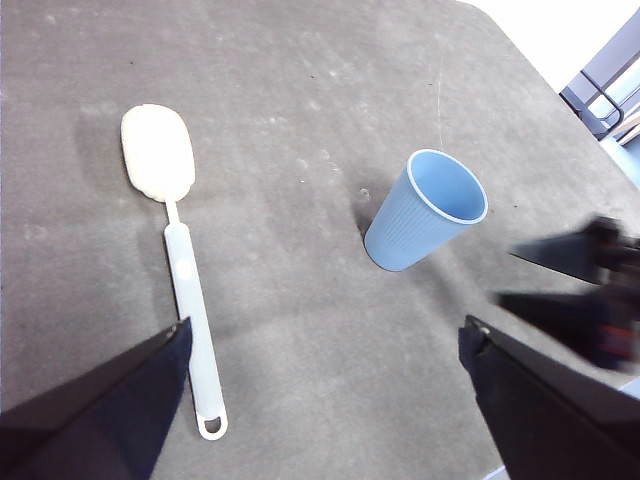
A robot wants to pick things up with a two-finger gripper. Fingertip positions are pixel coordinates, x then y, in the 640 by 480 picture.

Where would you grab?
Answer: [[393, 170], [469, 235]]

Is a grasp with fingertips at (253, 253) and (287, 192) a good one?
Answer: No

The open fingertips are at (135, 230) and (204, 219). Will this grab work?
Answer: Yes

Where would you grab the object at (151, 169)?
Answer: [[140, 217], [201, 213]]

